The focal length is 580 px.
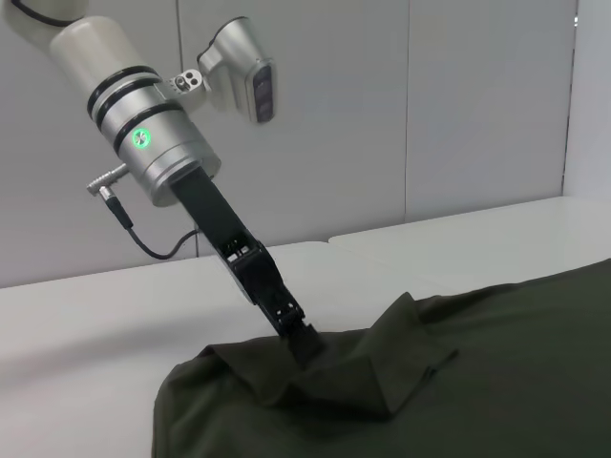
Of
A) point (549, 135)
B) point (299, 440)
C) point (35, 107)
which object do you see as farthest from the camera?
point (549, 135)

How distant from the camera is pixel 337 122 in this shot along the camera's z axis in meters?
0.942

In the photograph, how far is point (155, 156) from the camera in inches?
16.92

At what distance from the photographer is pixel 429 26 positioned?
0.985m

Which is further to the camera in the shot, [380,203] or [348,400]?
[380,203]

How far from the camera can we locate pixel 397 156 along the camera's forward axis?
1.016 m

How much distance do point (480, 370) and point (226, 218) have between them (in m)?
0.244

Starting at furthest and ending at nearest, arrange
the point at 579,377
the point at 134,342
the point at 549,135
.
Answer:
the point at 549,135 → the point at 134,342 → the point at 579,377

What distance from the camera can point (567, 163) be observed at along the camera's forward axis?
1.209m

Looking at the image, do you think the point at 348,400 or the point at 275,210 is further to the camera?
the point at 275,210

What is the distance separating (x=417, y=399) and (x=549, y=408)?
3.68 inches

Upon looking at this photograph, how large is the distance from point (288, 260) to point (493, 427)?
47.6cm

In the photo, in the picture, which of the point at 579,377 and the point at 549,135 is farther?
the point at 549,135

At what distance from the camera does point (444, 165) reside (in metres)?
1.072

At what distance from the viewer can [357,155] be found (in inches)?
38.40

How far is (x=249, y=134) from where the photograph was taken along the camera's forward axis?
2.868ft

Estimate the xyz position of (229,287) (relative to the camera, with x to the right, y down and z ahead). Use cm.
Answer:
(-10.3, 7.3, 72.7)

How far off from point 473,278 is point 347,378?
14.03 inches

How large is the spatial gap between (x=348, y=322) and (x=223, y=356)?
6.64 inches

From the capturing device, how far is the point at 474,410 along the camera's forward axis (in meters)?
0.422

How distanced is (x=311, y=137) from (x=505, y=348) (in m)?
0.509

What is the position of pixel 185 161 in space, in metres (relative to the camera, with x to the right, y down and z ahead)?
(-0.093, -0.051, 0.429)

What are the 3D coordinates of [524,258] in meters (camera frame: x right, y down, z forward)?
(0.296, 0.039, 0.808)
